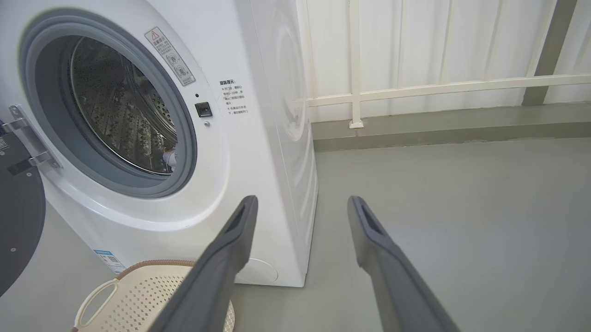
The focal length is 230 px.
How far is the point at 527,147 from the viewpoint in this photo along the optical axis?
2.862 feet

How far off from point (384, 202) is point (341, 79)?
0.555 meters

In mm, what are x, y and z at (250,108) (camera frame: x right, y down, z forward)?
(-59, -75, 302)

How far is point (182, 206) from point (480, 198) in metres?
0.837

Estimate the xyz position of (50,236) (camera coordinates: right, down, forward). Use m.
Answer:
(-0.966, 0.288, 0.849)

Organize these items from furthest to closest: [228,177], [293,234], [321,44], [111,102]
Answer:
[321,44] → [111,102] → [293,234] → [228,177]

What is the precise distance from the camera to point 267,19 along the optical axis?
0.331 meters

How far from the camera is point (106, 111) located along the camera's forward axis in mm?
542

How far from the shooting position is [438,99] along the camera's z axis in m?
1.059

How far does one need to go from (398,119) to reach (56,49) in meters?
1.169

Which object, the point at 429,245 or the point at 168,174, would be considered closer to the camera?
the point at 168,174

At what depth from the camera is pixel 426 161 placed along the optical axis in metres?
0.915

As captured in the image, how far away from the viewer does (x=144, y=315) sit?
51.5cm

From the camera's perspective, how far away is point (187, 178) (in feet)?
1.364

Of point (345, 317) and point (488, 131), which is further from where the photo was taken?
point (488, 131)

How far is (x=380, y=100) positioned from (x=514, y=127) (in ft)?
1.806

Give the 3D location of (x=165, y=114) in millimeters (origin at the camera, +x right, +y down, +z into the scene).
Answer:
(-383, -148, 669)

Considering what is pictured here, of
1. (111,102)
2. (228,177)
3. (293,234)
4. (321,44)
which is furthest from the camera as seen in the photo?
(321,44)

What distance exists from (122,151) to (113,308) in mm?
343

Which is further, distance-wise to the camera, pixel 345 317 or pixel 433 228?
pixel 433 228

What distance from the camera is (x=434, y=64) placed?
0.935 m

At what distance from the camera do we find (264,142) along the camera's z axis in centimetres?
32.5

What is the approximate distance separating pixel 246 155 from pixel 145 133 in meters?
0.451
